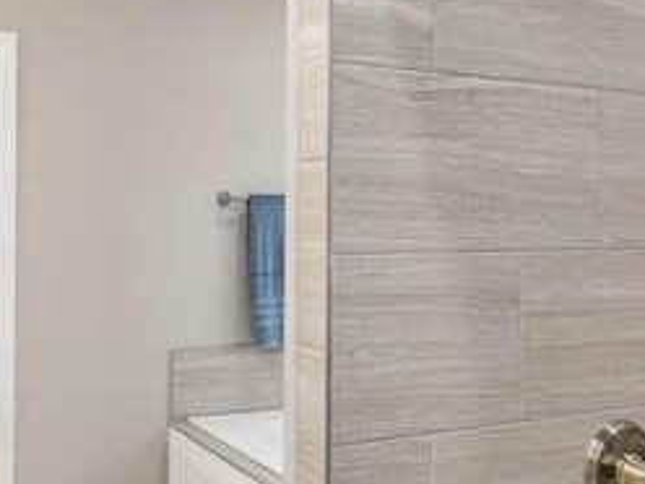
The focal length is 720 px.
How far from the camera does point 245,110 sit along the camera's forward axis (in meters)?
3.32

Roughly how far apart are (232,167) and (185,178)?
24 cm

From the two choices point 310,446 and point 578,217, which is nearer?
point 310,446

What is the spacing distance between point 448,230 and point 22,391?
2126 mm

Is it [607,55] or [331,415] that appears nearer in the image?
[331,415]

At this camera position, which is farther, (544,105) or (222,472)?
(222,472)

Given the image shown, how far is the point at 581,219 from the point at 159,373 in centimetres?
212

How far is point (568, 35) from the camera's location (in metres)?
1.34

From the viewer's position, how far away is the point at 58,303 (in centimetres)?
279

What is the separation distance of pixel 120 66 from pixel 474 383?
227 cm

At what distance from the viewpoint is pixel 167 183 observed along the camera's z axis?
3.09 meters

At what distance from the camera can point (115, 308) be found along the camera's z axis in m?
2.94

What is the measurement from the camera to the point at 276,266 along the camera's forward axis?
3.28 meters

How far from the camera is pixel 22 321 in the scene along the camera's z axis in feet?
8.82

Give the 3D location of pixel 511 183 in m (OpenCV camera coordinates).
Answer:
(0.27, -0.09, 1.26)

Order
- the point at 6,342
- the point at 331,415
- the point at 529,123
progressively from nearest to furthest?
1. the point at 331,415
2. the point at 529,123
3. the point at 6,342

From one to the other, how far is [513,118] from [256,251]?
210 cm

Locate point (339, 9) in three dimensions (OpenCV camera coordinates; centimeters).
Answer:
(1, -32, 107)

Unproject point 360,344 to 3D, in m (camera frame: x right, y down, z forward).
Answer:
(0.04, 0.15, 1.08)

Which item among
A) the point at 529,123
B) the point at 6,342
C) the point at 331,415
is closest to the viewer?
the point at 331,415

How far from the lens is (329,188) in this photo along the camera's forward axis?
1.06 m

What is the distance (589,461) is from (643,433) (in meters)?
0.13

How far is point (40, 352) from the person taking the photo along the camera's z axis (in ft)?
8.97
